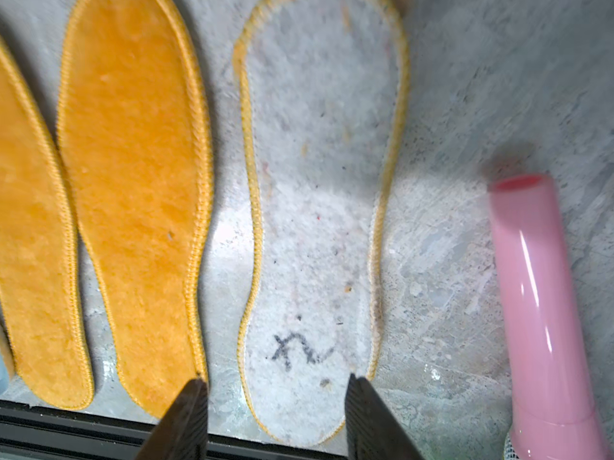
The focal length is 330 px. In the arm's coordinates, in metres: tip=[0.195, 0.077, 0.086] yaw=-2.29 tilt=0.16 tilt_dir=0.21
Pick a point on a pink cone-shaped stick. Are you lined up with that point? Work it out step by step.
Pink cone-shaped stick: pixel (539, 309)
Where the gripper would land: (294, 276)
Offset right in the picture ~ 0.102 m
Offset up in the picture ~ 0.006 m (measured in the arm's xy plane; from this camera angle, the point appears below the landing spot)
Picture right, in the arm's axes = (cos(yaw), sin(yaw)) = (cos(-2.29), sin(-2.29)) = (-0.659, -0.752)
Picture up, in the arm's axes = (-sin(yaw), cos(yaw)) = (0.752, -0.659)
Move = offset right * picture right + offset up * picture up = 0.102 * (-0.659, -0.752) + 0.006 * (0.752, -0.659) = (-0.063, -0.081) m
New position = tip + move = (0.195, 0.077) + (-0.063, -0.081) = (0.132, -0.004) m
Distance to move = sqrt((-0.063)**2 + (-0.081)**2) = 0.103 m
Lined up (within 0.02 m)? 0.103 >= 0.02, so no
